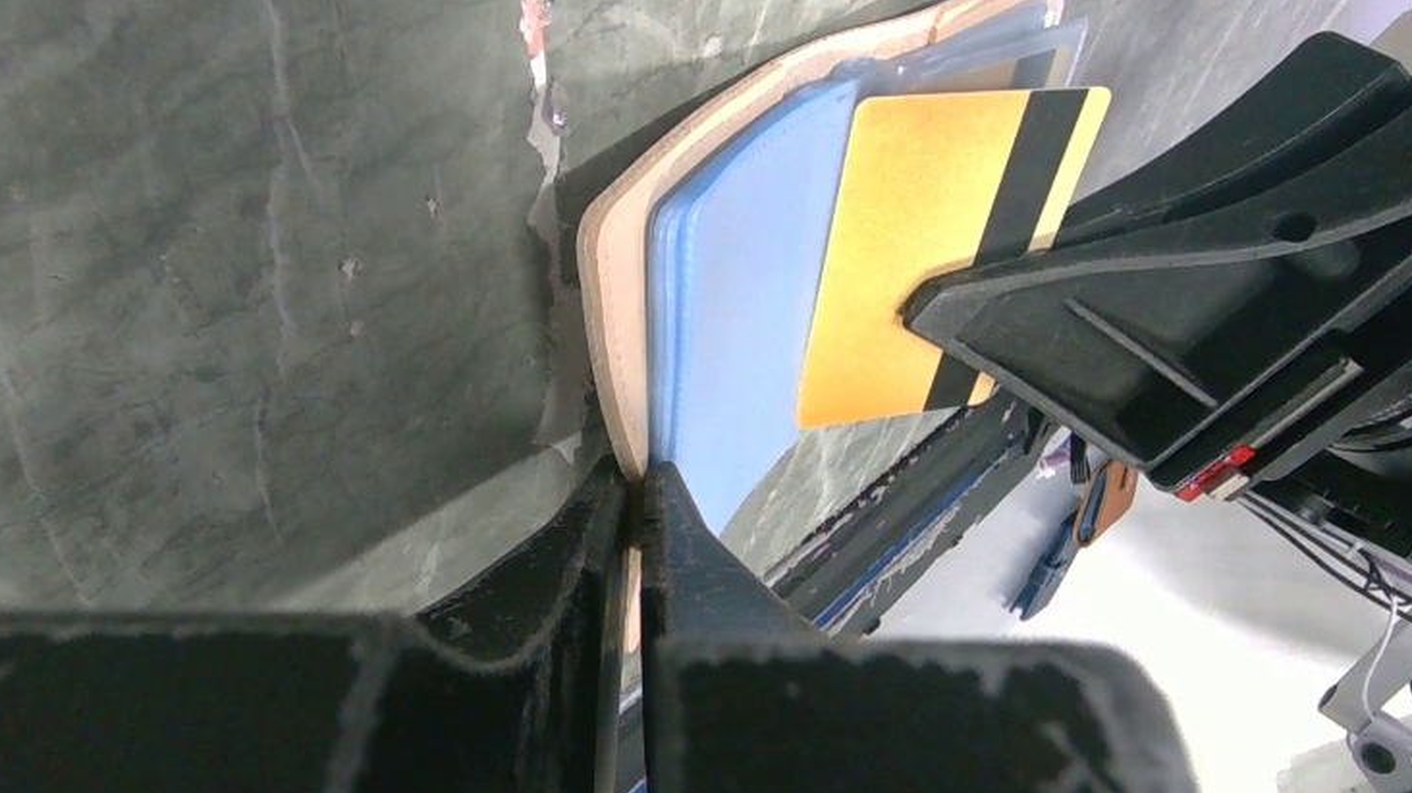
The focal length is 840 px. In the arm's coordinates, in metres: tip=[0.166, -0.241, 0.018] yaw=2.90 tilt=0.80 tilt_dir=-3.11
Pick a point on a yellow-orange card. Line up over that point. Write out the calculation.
Yellow-orange card: at (961, 161)
Going straight down, the gripper lands at: (580, 426)
Gap right in the image ~ 0.080 m
Gap up in the image ~ 0.036 m
Image right, in the arm's axes = (cos(yaw), sin(yaw)) = (cos(2.90), sin(2.90)) = (-0.971, 0.239)
Image up, in the arm's axes = (-sin(yaw), cos(yaw)) = (-0.239, -0.971)
Move = gap right * image right + gap up * image up = 0.080 * (-0.971, 0.239) + 0.036 * (-0.239, -0.971) = (-0.086, -0.016) m
Target = tip + move = (0.166, -0.241) + (-0.086, -0.016) = (0.080, -0.257) m
Distance to move = sqrt((-0.086)**2 + (-0.016)**2) = 0.087 m
Lined up before the move (within 0.02 m)? 0.087 >= 0.02, so no
